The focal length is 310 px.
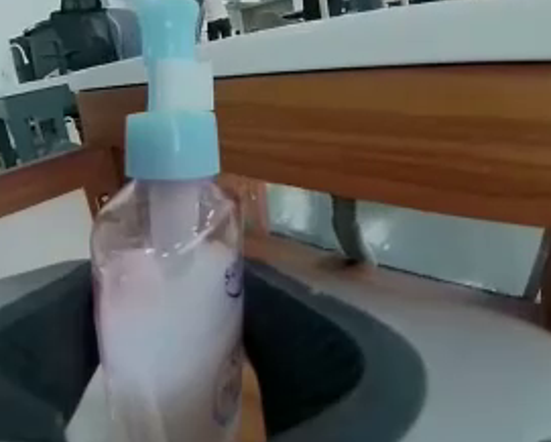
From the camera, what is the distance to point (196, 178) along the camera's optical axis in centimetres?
7.9

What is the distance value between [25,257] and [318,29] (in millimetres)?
411

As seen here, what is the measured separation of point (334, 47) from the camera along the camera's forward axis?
0.455 feet

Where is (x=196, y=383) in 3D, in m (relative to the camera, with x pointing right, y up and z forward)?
(-0.021, -0.052, 0.096)

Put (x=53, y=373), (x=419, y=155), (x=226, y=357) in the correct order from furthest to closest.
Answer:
(x=419, y=155) → (x=226, y=357) → (x=53, y=373)

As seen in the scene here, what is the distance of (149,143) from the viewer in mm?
74

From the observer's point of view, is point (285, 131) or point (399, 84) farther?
point (285, 131)

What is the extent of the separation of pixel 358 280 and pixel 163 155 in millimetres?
454

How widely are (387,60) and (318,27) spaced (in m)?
0.038

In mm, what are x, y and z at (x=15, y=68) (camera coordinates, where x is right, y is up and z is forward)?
(-2150, 1158, 1726)

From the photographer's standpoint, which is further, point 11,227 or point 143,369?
point 11,227

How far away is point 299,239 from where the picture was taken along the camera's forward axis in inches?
25.48

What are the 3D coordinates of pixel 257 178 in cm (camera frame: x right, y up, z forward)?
(-1.2, 2.9, 21.8)

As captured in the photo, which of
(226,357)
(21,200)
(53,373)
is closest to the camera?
(53,373)

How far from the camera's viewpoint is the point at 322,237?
677 mm

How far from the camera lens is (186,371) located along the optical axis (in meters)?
0.092

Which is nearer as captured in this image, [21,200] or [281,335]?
[281,335]

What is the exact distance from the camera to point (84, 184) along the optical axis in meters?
0.350

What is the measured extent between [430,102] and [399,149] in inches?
1.09

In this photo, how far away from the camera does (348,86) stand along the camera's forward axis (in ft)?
0.491

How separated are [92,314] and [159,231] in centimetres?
3.9

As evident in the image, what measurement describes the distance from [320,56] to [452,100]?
6.6cm

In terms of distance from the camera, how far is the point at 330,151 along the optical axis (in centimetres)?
17.6
